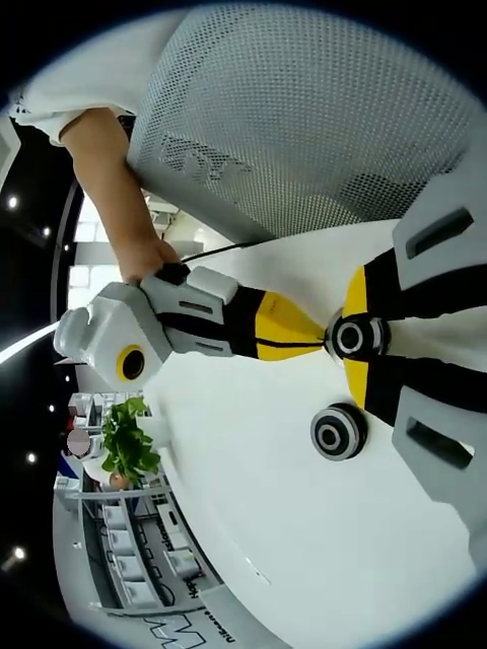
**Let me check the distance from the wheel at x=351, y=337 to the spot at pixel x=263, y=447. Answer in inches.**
7.0 in

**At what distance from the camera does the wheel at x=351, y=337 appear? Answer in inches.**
5.0 in

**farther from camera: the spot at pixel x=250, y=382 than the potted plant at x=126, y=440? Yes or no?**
No

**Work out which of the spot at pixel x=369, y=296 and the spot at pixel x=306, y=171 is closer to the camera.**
The spot at pixel x=369, y=296

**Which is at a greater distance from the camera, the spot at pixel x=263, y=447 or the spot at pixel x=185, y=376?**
The spot at pixel x=185, y=376

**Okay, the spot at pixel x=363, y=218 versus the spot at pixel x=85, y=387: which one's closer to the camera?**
The spot at pixel x=363, y=218

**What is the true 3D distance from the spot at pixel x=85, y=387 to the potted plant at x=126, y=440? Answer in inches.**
209.1 in

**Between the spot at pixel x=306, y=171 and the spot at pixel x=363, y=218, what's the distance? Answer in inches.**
2.3 in

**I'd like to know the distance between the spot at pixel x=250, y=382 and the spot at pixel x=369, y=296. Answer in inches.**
7.7 in

